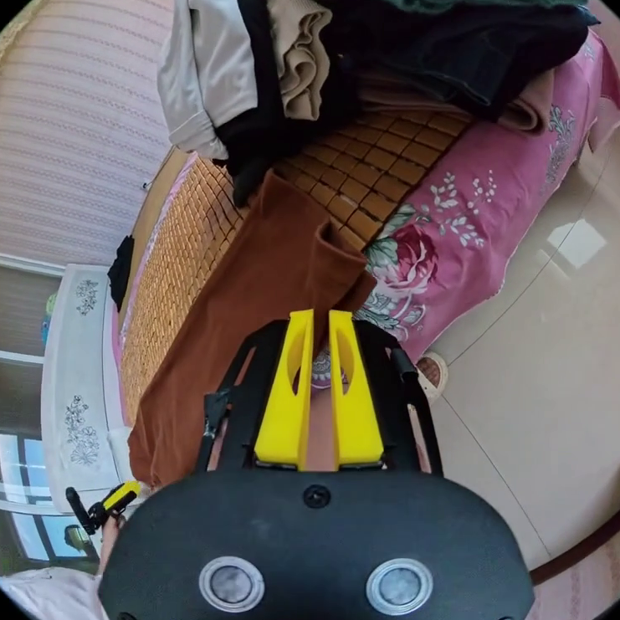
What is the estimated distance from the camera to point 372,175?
0.22 m

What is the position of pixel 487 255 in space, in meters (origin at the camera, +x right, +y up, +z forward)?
(0.184, 0.057, 0.198)

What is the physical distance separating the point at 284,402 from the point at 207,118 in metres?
0.35

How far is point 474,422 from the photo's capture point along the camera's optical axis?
515 mm

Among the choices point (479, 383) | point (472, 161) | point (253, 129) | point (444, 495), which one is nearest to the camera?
point (444, 495)

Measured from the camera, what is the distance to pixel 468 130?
0.16m

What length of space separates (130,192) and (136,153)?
12.49 inches

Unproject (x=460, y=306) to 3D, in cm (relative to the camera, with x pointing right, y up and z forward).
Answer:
(22.5, 0.5, 30.8)

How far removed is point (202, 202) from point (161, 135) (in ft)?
4.90

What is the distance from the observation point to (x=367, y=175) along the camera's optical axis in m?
0.23

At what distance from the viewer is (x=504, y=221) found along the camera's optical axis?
173 millimetres

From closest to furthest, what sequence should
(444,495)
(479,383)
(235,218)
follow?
(444,495) → (235,218) → (479,383)

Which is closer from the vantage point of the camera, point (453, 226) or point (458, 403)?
point (453, 226)

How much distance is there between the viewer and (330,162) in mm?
265

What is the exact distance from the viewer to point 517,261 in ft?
1.59

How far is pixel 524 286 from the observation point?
46.9cm

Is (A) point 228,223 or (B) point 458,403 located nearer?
(A) point 228,223

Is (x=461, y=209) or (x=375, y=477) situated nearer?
(x=375, y=477)

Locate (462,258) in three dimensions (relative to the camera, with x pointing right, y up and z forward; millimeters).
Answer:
(143, 48, 190)

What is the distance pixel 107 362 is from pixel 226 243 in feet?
5.06

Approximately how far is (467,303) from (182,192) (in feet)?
2.92

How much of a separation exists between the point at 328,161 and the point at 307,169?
1.36 inches

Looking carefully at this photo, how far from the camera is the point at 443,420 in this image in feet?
1.88
